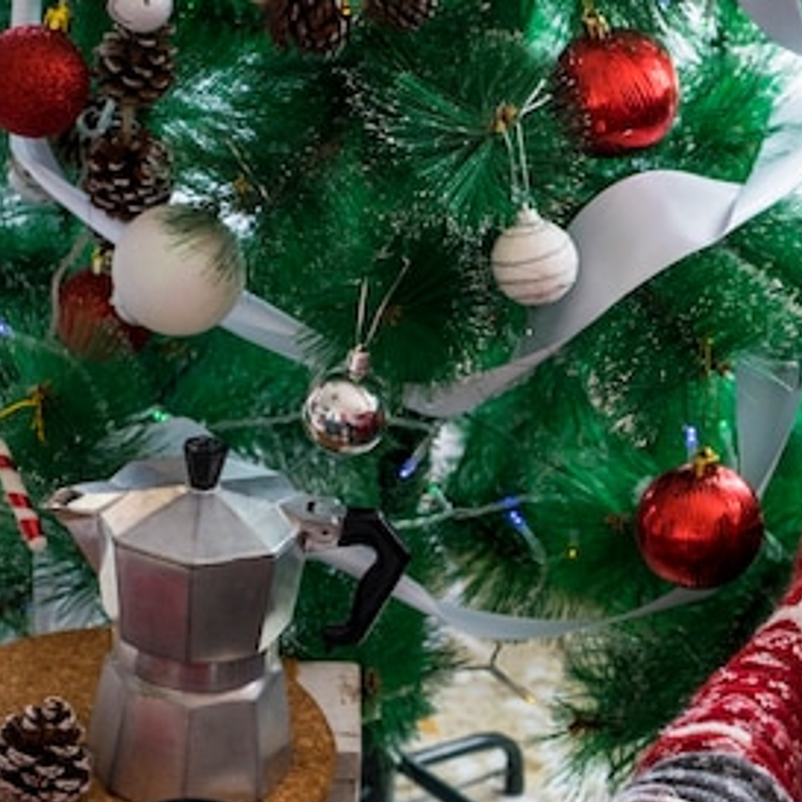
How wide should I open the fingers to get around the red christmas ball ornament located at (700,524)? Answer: 0.07 m
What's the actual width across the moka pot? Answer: 0.17 m
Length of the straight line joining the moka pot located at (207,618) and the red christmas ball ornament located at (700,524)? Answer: 0.30 m
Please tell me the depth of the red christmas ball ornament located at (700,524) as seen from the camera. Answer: 1.56 m
